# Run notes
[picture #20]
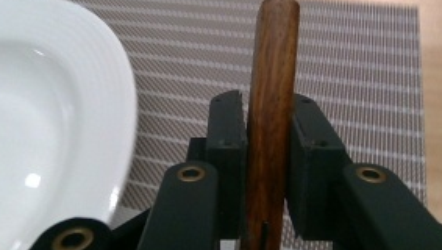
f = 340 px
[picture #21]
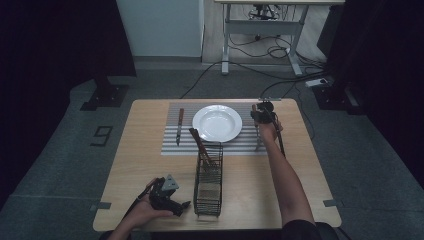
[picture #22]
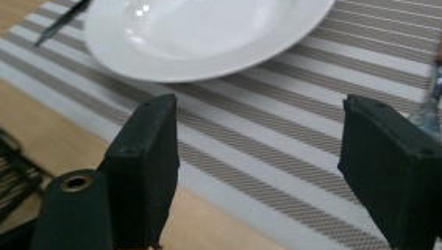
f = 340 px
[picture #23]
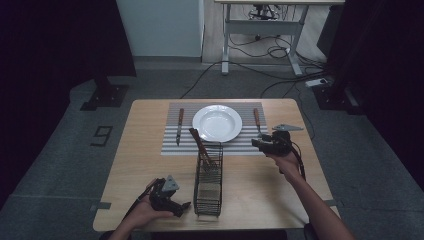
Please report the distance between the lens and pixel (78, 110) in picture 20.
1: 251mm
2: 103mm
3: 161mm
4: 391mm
3: 161mm
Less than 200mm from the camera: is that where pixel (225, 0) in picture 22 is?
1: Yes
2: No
2: No
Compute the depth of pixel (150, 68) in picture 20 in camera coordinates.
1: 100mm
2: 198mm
2: 198mm
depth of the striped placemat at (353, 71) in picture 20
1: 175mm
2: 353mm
1: 175mm
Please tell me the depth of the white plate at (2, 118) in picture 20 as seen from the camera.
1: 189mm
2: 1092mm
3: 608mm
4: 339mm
1: 189mm
